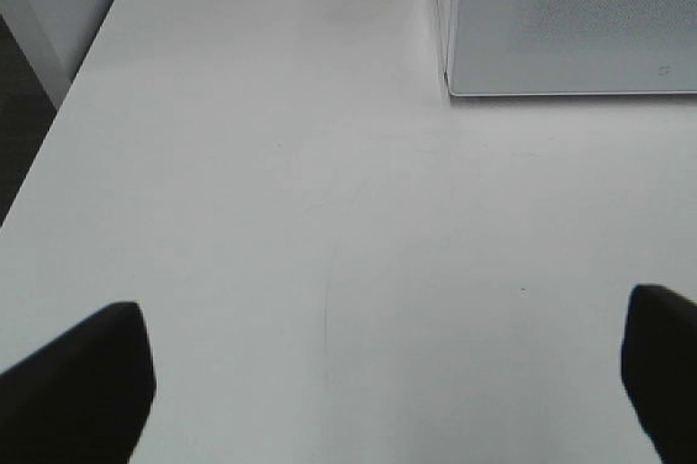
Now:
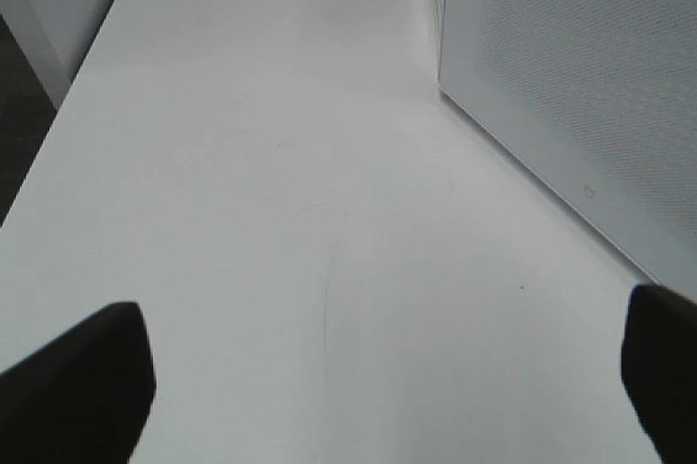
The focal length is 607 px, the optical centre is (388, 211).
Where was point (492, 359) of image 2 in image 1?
[494, 360]
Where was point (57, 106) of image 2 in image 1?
[57, 106]
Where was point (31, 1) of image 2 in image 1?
[31, 1]
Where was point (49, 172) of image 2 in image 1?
[49, 172]
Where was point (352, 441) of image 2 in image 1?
[352, 442]
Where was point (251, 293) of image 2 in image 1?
[251, 293]
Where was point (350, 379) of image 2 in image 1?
[351, 380]
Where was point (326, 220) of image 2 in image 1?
[326, 220]
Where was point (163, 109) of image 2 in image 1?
[163, 109]
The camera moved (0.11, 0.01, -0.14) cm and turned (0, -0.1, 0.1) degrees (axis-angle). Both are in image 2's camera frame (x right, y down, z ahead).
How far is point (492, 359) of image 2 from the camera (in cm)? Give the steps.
Same point in image 1: (494, 360)
Lens distortion: small
With the camera's turn undone = (494, 360) rotated by (0, 0.1, -0.1) degrees = (495, 360)
Shift in x = 495 - 492 = 3 px, too small to triangulate
Depth by eye ≈ 39.3 cm
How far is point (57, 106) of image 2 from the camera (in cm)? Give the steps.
Same point in image 1: (57, 106)
Lens distortion: small
With the camera's turn undone = (57, 106) rotated by (0, 0.1, -0.1) degrees = (58, 107)
Shift in x = 58 - 57 = 1 px, too small to triangulate
Depth by eye ≈ 59.1 cm
